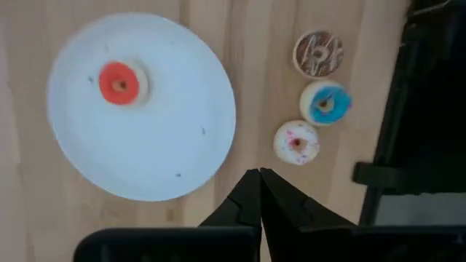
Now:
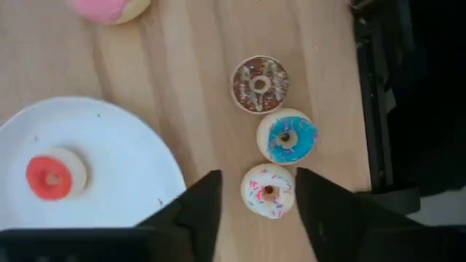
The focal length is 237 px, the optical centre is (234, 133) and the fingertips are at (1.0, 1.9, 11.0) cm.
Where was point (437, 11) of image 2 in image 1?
out of view
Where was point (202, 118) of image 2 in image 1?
[260, 68]
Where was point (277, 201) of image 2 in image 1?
[303, 152]
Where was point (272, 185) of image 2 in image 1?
[303, 138]
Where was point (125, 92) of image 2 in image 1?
[200, 28]
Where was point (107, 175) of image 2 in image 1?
[164, 95]
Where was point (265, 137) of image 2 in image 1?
[309, 99]
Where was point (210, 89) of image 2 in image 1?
[275, 46]
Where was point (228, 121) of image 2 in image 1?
[281, 78]
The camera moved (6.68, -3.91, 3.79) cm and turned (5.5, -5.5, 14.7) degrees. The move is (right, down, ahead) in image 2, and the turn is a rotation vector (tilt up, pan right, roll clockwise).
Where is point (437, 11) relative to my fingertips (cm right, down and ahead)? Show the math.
In image 1: out of view, so can't triangulate
Depth ≈ 19.8 cm
Right of the camera ≈ 17.2 cm
Down from the camera ≈ -10.4 cm
From the fingertips = (right, down, depth) - fingertips = (17.2, -10.4, 19.8) - (1.0, 1.9, 11.0) = (16.2, -12.3, 8.8) cm
Between the fingers? no
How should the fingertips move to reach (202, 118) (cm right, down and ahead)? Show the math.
In image 1: (260, 68)
Lens distortion: small
With the camera's turn undone = (260, 68) rotated by (-5.5, 5.5, -14.7) degrees = (268, 84)
Disparity in x = 268 - 202 = 66 px
Pixels from centre = 268 - 234 = 34 px
Depth = (focal length · move right - pixels from centre · move ahead) / disparity = (237 · 6.68 - 34 · 3.79) / 66 = (1583.16 - 128.86) / 66 = 1454.3 / 66 = 22.0 cm
Right of the camera = (x - centre x) · depth / focal length = (202 - 234) · 22.0 / 237 = -3.0 cm
Down from the camera = (y - centre y) · depth / focal length = (118 - 133) · 22.0 / 237 = -1.4 cm
From the fingertips = (right, down, depth) - fingertips = (-3.0, -1.4, 22.0) - (1.0, 1.9, 11.0) = (-4.0, -3.3, 11.0) cm
Between the fingers? no
